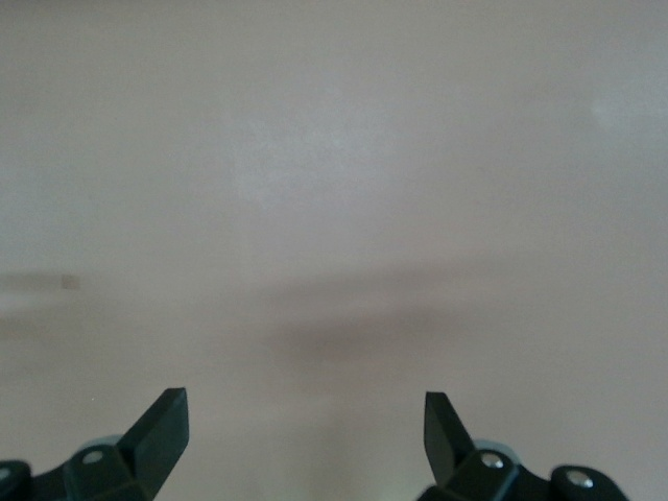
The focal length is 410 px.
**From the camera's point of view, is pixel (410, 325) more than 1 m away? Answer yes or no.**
no

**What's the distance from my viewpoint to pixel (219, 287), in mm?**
approximately 628 mm

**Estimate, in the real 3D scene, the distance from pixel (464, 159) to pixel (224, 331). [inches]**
approximately 17.9 in

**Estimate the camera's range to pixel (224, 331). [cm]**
approximately 63.6 cm

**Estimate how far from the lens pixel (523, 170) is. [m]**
approximately 0.609 m

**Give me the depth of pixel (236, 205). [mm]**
approximately 614 mm

